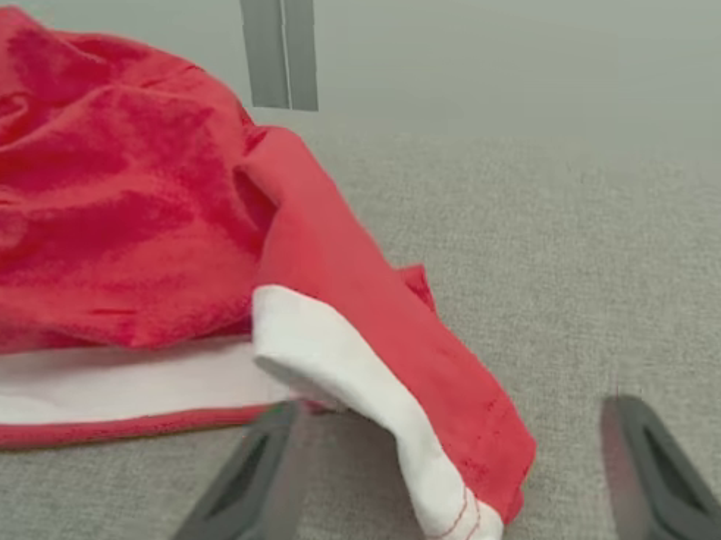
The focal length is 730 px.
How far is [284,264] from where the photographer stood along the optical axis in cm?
18.2

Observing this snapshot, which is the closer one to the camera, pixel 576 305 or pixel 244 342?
pixel 244 342

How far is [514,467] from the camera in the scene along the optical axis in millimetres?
187

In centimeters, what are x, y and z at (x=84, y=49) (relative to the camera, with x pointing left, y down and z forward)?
(11.4, -9.0, 32.2)

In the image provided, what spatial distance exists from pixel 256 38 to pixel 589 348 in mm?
617

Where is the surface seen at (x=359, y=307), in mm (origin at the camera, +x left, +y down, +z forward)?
(1, 10, 182)

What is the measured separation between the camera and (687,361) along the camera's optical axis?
0.826ft

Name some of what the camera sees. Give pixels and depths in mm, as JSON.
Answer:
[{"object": "garment", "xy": [77, 203], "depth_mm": 258}]

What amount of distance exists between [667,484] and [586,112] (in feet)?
2.32

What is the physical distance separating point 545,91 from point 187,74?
0.50 meters

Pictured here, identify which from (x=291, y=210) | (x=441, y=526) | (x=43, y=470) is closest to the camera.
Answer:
(x=441, y=526)

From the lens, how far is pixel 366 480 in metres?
0.21

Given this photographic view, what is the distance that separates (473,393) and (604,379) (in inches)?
2.96

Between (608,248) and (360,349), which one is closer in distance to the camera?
(360,349)

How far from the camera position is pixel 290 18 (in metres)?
0.76

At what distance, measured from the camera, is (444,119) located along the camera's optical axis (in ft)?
2.55

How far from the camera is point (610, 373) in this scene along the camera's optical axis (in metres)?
0.25

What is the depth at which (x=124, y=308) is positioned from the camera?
0.25 metres
